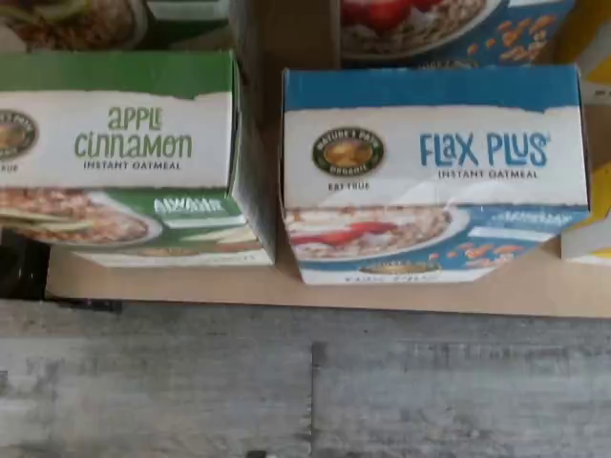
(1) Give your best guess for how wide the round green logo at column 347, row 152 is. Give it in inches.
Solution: Width-wise, the round green logo at column 347, row 152 comes in at 1.1 in.
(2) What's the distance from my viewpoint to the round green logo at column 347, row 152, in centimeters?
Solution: From the lens, the round green logo at column 347, row 152 is about 23.5 cm away.
